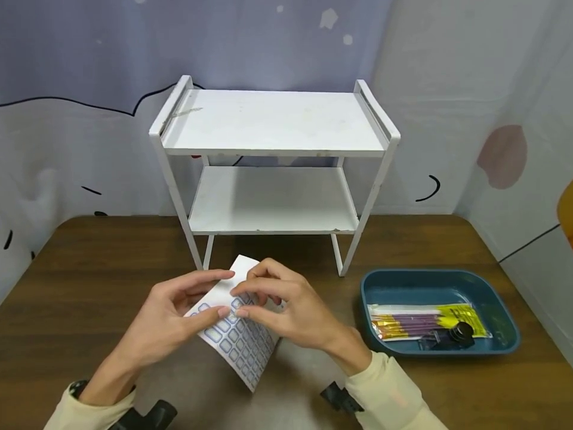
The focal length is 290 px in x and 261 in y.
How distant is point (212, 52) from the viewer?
464 millimetres

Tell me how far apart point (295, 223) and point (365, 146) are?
192mm

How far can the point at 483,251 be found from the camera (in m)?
0.686

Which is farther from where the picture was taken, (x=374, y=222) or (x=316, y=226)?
(x=374, y=222)

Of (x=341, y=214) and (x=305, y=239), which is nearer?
(x=341, y=214)

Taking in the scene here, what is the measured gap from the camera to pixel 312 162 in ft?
2.063

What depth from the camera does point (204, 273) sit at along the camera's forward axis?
1.054 feet

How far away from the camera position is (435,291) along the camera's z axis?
0.592 metres

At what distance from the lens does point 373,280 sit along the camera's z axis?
0.605 m

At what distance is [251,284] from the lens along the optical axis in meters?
0.325

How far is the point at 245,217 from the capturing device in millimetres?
509

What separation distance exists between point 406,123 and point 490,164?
254mm

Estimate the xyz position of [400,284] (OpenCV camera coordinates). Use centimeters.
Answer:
(23.3, 15.7, 59.9)

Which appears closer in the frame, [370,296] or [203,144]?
[203,144]

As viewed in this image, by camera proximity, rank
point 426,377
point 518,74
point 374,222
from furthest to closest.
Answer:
point 374,222 > point 518,74 > point 426,377

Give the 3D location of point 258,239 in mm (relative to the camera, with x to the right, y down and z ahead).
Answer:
(-67, 64, 692)

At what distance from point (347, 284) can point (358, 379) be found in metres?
0.305

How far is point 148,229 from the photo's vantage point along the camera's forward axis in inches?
27.37

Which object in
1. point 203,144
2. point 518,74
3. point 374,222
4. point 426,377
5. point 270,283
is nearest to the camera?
point 270,283

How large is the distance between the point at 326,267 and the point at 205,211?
29.6cm

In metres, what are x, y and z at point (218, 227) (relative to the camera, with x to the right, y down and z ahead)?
(-0.114, 0.023, 0.492)

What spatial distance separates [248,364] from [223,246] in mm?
337

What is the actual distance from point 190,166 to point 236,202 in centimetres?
17.9
